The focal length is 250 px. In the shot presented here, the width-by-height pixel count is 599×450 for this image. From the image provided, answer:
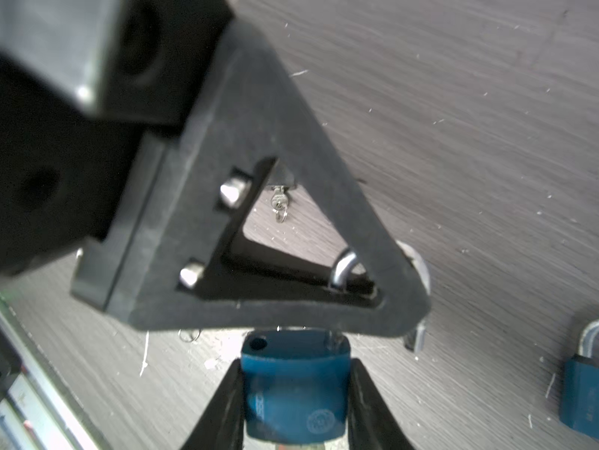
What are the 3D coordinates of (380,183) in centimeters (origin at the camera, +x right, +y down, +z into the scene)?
(7.0, -3.4, 22.0)

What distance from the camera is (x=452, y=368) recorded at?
187 mm

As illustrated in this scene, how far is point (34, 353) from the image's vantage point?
0.860ft

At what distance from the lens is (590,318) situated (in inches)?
6.97

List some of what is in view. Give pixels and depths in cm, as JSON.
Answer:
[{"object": "padlock", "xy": [297, 389], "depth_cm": 8.1}]

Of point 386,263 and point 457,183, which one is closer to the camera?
point 386,263

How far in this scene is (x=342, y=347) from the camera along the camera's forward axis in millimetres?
87

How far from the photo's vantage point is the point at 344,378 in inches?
3.31

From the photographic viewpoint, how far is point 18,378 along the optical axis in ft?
0.851

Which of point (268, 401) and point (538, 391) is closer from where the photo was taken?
point (268, 401)

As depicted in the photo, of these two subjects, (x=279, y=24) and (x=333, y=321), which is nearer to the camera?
(x=333, y=321)

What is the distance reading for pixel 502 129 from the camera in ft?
0.687

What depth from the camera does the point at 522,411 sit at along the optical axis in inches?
6.90

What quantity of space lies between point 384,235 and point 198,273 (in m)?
0.045

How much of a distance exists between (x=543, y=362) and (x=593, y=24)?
253 mm

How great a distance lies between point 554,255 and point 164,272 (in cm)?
25.4

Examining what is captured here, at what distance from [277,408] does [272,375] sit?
0.033 ft

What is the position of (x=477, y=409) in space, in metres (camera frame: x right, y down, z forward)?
(0.127, 0.123, 0.180)
